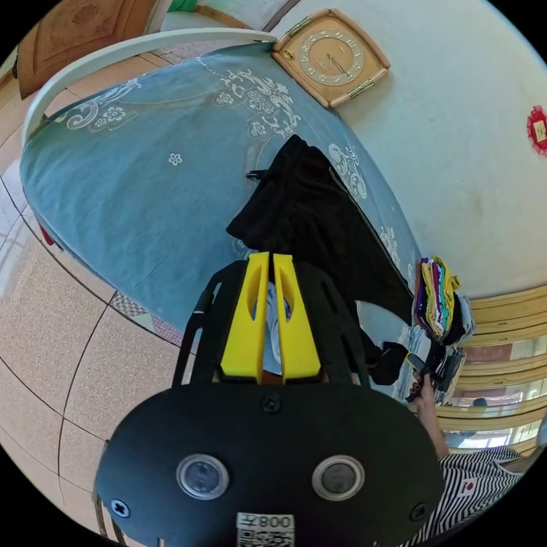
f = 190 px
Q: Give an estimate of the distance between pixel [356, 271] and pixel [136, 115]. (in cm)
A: 60.8 cm
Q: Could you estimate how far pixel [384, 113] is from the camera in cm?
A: 54.1 cm
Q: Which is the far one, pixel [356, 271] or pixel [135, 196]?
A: pixel [356, 271]
